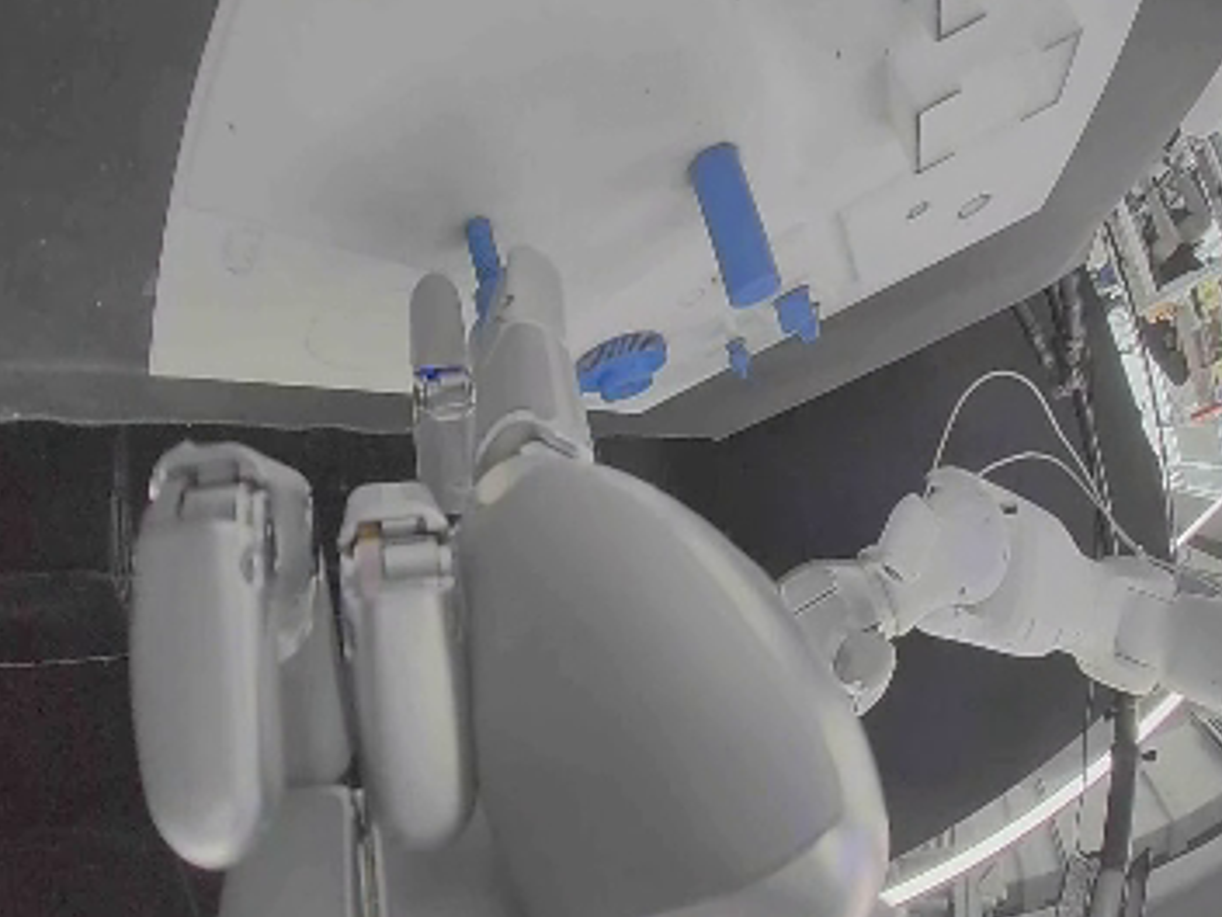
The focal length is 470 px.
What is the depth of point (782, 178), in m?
0.17
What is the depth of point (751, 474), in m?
0.88
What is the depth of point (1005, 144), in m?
0.16
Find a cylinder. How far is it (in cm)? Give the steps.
Pixel: (748, 262)
Endpoints: (709, 152), (759, 300)
Apparent size = √((759 - 709)² + (300 - 152)²) = 156 px
Real size ≈ 4.0 cm
Distance = focal length × real size / apparent size = 470 × 4.0 / 156 = 12.1 cm
